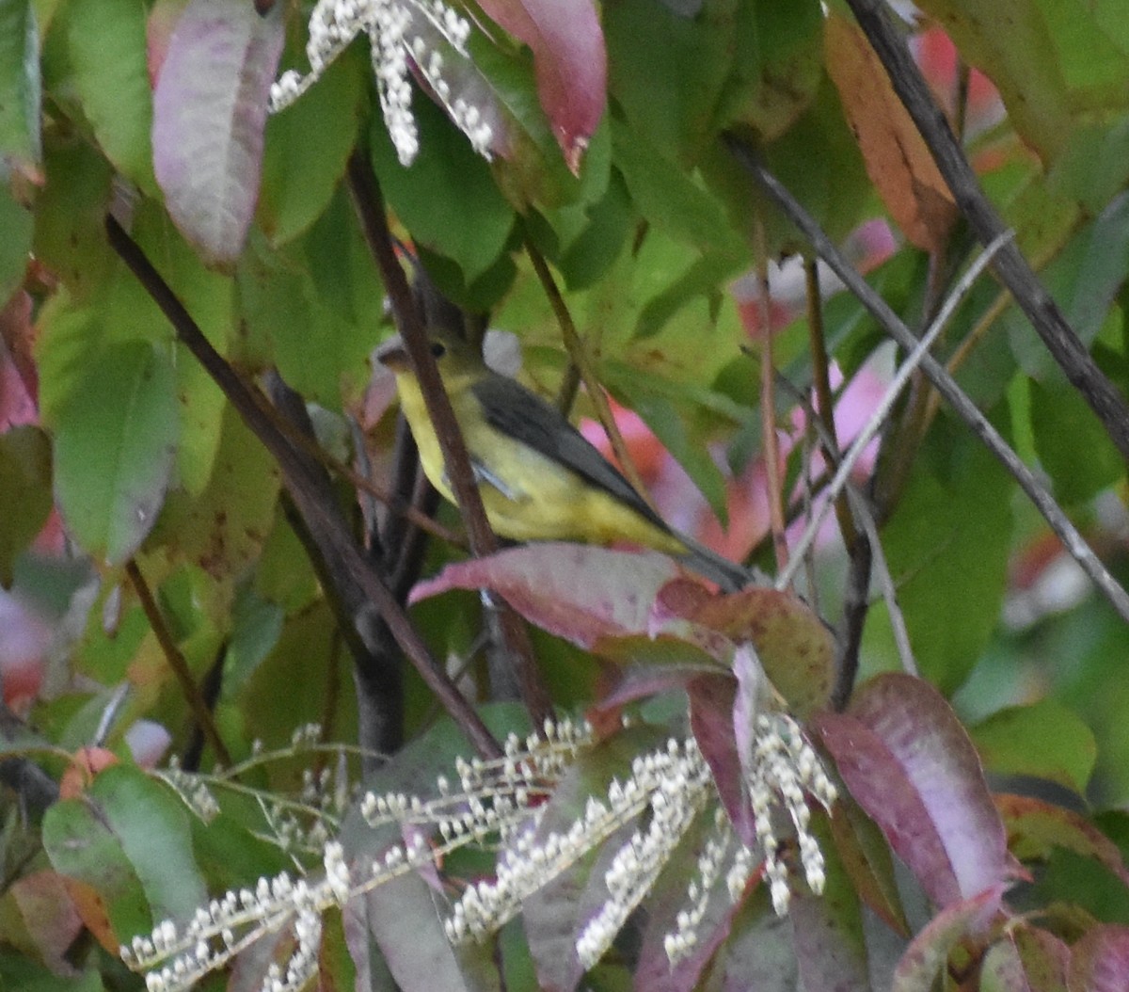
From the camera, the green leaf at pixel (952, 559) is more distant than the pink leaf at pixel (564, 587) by 34.6 cm.
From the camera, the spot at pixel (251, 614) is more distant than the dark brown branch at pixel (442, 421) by 28.2 cm.
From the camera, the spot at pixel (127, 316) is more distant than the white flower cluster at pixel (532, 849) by 25.8 cm.
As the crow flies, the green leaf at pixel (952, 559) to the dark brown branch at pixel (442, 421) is 29.0 cm.
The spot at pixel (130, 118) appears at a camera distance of 84.8 cm.
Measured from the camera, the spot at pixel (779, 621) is 76.1 cm away.
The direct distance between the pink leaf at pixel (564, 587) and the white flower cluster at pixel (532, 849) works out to 8.1 cm.
